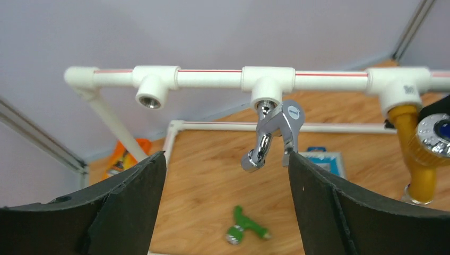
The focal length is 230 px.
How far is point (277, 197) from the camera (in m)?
0.584
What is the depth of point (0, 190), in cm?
46.5
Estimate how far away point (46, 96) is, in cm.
53.5
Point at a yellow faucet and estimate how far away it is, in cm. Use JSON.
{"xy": [424, 160], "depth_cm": 19.0}
